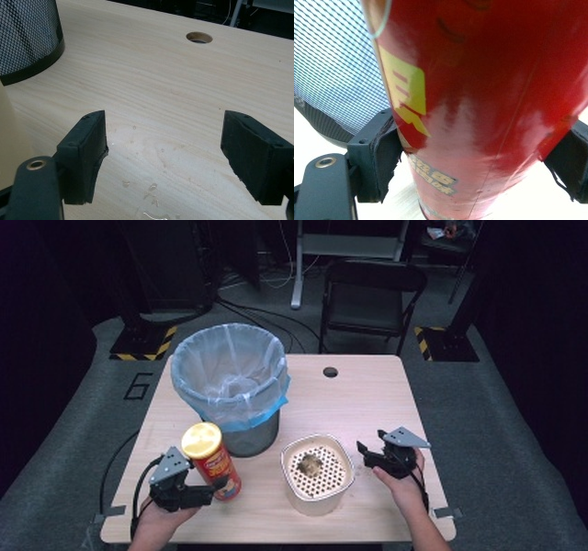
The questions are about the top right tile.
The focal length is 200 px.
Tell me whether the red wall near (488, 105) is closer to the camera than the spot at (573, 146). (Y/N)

Y

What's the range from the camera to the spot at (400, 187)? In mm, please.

220 mm

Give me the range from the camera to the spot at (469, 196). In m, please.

0.084 m

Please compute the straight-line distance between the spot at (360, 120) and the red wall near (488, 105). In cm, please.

19.8 cm

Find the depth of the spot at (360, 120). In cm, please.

21.8 cm

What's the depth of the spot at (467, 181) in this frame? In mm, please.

74 mm

